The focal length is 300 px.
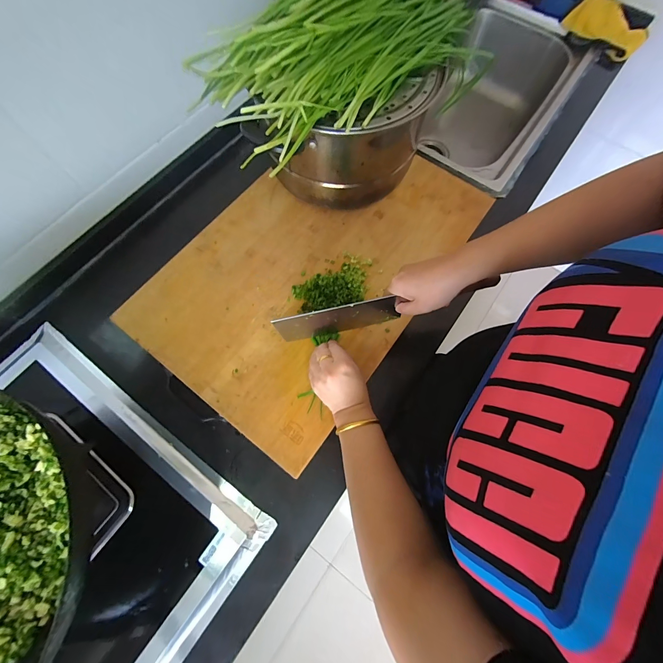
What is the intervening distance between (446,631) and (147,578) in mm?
522

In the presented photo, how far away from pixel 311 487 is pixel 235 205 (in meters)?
0.491

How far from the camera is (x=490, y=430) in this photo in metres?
0.182

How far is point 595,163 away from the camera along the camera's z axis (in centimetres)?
104.8

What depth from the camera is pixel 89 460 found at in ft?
1.342

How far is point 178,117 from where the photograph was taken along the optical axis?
529mm

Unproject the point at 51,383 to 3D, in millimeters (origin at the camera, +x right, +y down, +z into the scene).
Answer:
(-431, 79, 458)

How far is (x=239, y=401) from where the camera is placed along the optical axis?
1.432ft

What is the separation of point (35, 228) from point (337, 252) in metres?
0.484

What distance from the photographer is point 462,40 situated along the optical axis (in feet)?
1.461

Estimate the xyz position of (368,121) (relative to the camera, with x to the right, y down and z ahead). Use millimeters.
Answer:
(48, -270, 383)

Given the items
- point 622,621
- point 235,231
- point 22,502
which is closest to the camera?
point 622,621

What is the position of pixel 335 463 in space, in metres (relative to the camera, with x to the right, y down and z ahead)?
(0.006, 0.190, 0.429)

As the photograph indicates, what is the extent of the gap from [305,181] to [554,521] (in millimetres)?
490

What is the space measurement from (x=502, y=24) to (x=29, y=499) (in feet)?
4.385

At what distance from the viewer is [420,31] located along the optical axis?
0.385 metres

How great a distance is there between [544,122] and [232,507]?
0.946 m

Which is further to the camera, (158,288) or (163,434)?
(158,288)

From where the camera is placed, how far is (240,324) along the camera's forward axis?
0.480 metres

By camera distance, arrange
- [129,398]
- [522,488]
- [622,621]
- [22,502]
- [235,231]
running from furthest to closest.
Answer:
[235,231]
[129,398]
[22,502]
[522,488]
[622,621]

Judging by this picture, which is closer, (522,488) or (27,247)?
(522,488)

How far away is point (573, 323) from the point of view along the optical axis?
0.588 ft
